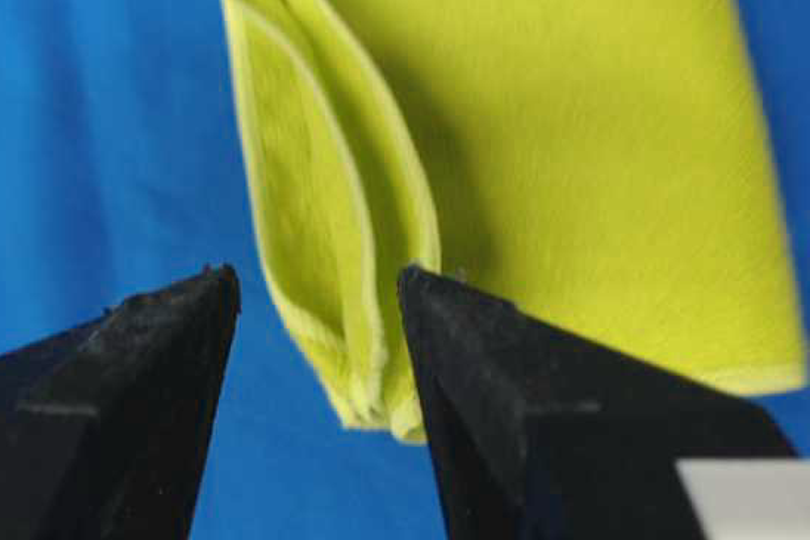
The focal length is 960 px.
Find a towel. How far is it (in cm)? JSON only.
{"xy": [495, 89], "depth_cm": 25.8}
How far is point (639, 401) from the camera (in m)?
0.09
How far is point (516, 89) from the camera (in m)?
0.26
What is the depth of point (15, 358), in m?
0.10
